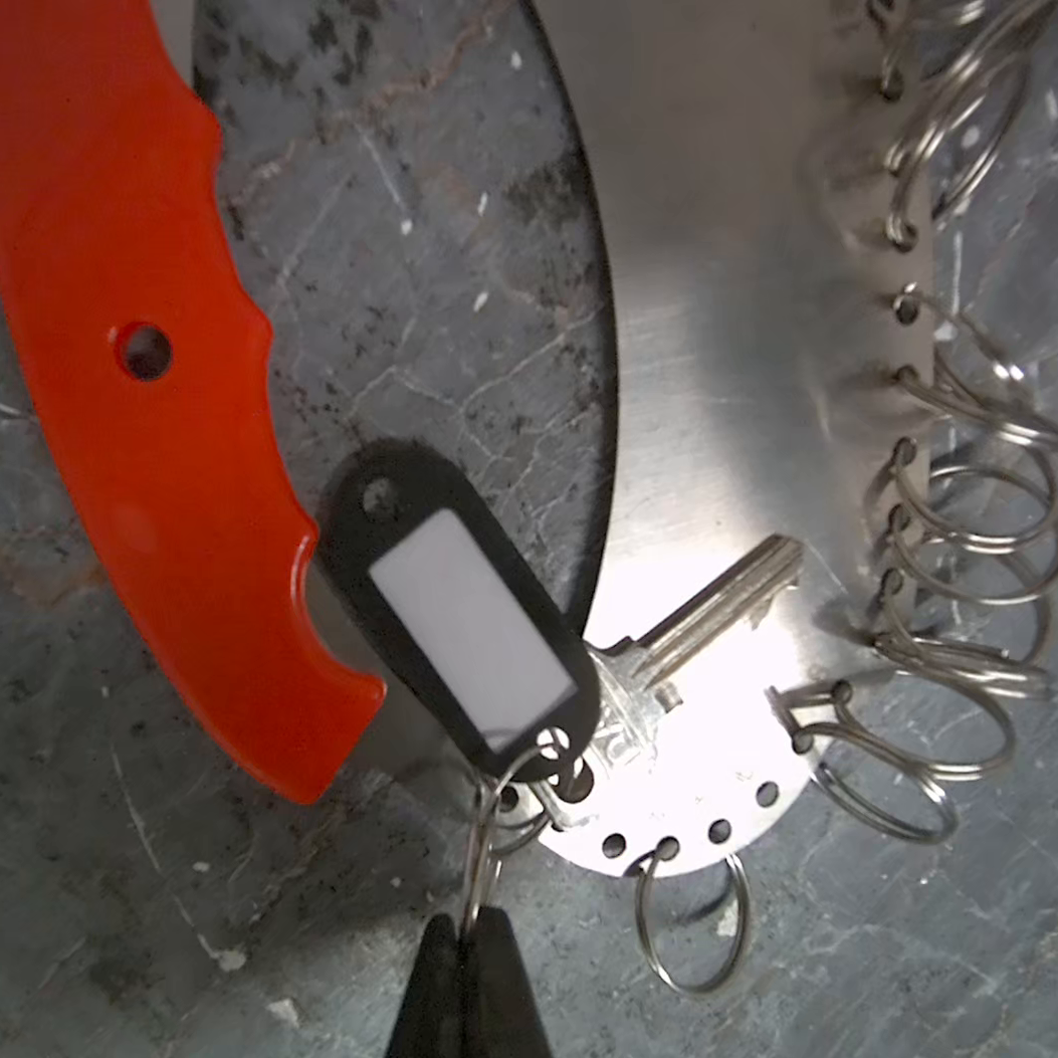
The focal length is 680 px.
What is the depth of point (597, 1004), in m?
0.114
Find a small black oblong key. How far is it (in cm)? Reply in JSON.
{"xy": [466, 630], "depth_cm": 9.9}
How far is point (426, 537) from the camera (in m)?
0.096
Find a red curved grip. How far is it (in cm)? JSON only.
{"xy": [91, 132], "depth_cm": 8.0}
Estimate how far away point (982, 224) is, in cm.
10.1
